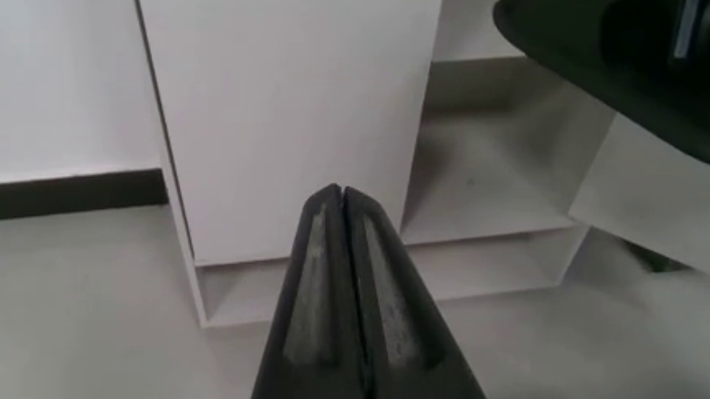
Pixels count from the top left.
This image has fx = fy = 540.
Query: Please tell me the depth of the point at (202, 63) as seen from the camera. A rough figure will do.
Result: 39 centimeters
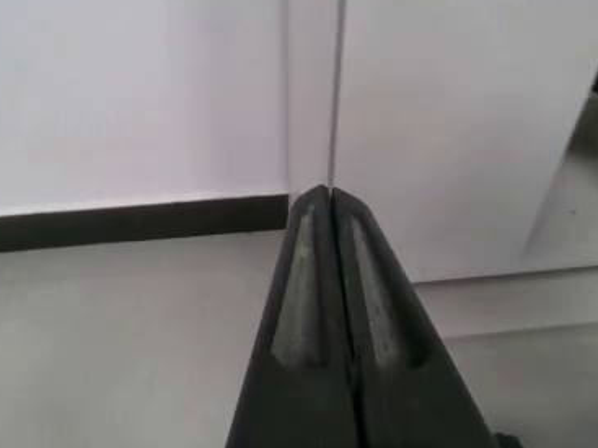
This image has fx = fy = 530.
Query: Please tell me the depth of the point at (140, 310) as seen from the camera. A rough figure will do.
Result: 66 centimeters
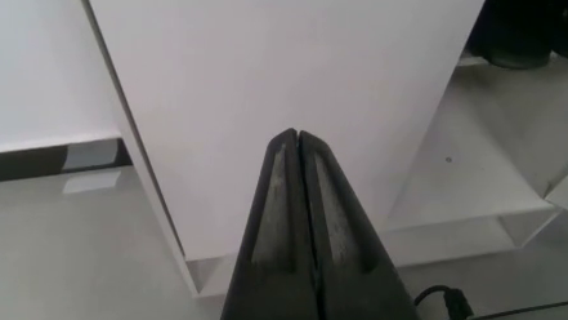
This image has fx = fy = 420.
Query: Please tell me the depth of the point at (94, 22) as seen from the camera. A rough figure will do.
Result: 23 centimeters
